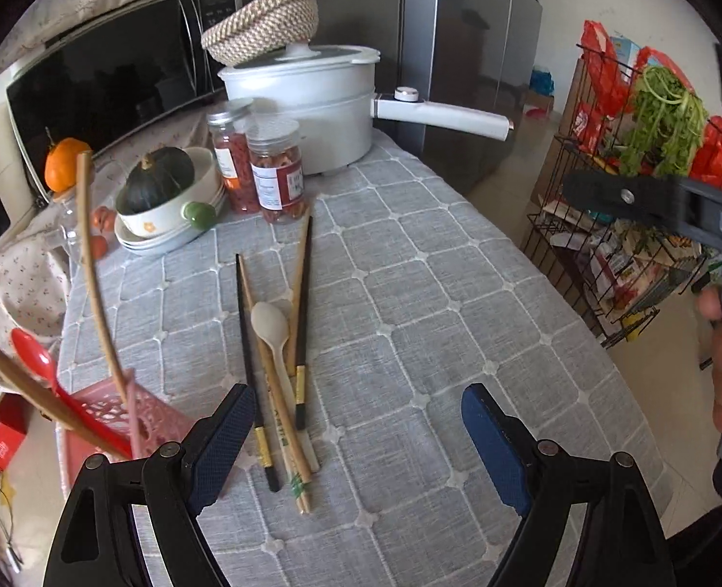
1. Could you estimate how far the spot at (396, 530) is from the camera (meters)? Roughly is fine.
0.16 m
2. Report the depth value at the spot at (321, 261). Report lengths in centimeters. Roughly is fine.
32 cm
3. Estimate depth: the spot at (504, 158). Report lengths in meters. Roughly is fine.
1.12 m
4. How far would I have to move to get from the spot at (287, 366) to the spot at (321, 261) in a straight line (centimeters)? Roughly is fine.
13 cm
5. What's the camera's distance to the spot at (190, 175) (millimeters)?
310 mm
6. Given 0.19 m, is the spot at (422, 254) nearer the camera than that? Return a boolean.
False
